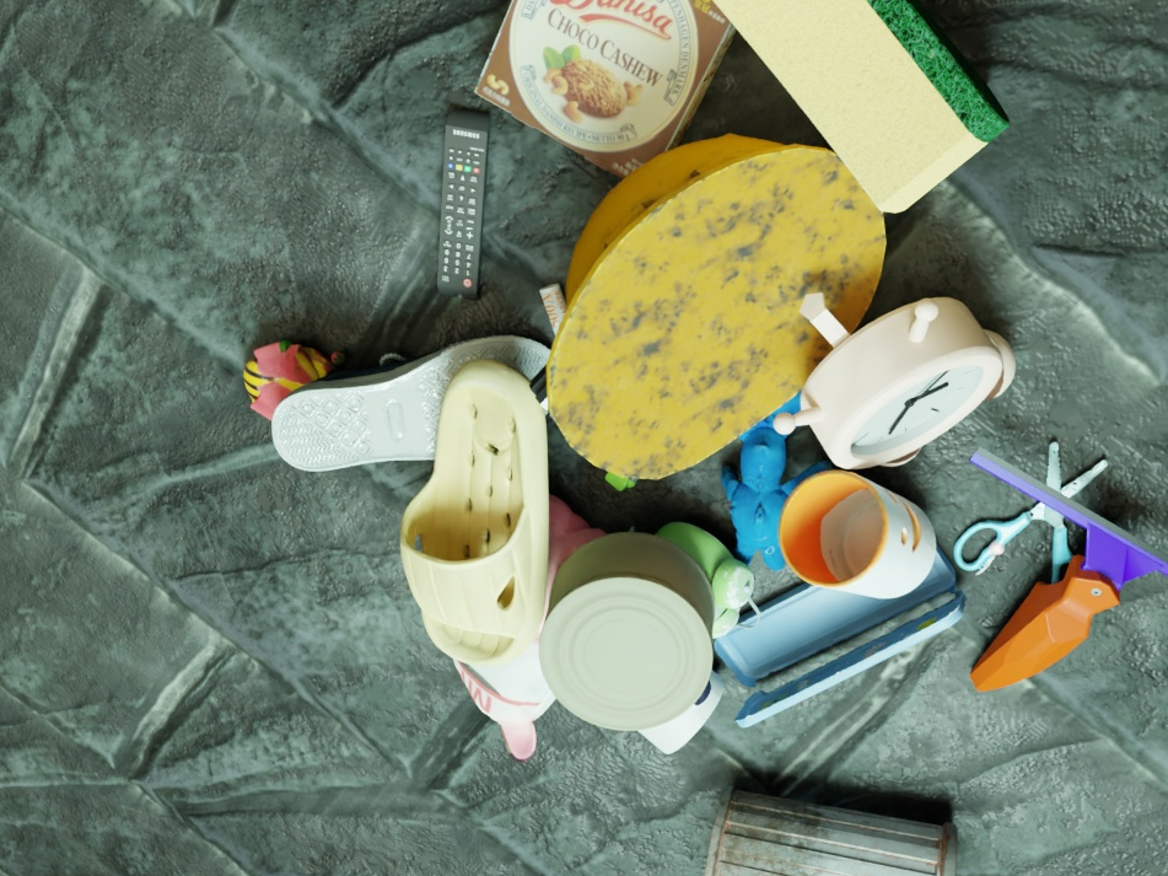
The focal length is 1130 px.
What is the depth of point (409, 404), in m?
0.861
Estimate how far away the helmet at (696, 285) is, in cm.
77.3
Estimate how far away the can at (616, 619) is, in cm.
82.8
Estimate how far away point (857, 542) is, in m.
0.779
